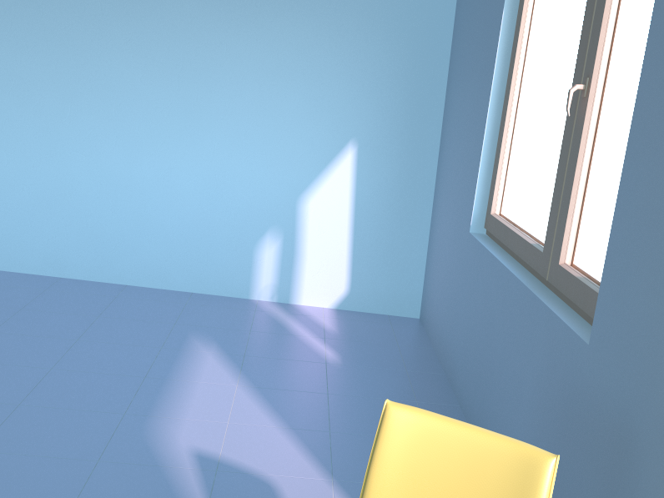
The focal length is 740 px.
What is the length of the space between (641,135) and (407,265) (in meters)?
2.68

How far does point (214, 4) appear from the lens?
419 cm

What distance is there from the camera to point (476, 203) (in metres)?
3.33

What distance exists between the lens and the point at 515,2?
314cm

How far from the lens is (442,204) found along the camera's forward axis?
4.05 m

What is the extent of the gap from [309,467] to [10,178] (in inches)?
107

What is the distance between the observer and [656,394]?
1550mm

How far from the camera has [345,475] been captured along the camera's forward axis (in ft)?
8.33

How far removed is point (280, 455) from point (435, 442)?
1.32 metres

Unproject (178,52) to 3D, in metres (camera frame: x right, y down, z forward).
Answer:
(-0.87, -1.11, 4.20)

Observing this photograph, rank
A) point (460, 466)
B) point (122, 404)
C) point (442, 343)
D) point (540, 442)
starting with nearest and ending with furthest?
point (460, 466), point (540, 442), point (122, 404), point (442, 343)

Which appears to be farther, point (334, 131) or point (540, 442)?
point (334, 131)

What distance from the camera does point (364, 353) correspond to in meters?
3.72

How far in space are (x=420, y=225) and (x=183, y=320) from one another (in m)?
1.47

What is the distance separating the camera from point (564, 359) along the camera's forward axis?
2.07 metres

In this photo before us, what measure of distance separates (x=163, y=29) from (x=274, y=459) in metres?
2.65

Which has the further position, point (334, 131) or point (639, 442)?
point (334, 131)

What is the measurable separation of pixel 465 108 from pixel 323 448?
1895 millimetres

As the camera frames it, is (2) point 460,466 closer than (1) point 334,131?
Yes

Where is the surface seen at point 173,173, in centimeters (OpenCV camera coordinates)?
(-91, -44, 426)

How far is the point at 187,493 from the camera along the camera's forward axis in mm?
2331

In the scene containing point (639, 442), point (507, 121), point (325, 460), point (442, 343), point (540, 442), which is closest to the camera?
point (639, 442)

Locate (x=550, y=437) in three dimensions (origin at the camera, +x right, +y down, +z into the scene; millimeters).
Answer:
(627, 539, 2117)
